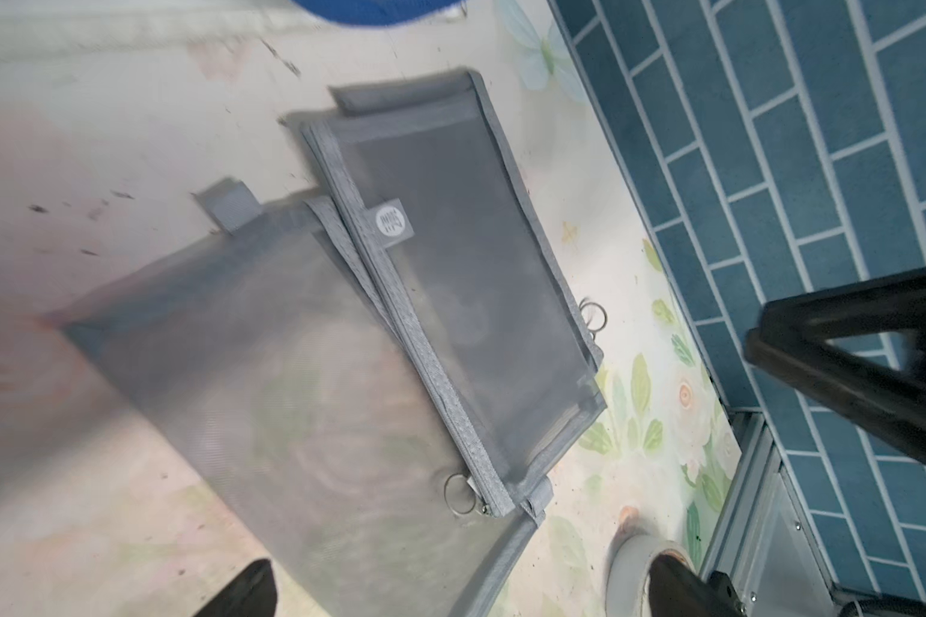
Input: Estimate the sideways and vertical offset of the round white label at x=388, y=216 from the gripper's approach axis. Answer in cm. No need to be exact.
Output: left by 4 centimetres; up by 4 centimetres
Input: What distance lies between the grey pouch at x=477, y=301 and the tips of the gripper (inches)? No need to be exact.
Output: approximately 7 inches
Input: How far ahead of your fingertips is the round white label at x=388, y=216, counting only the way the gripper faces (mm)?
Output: approximately 171 millimetres
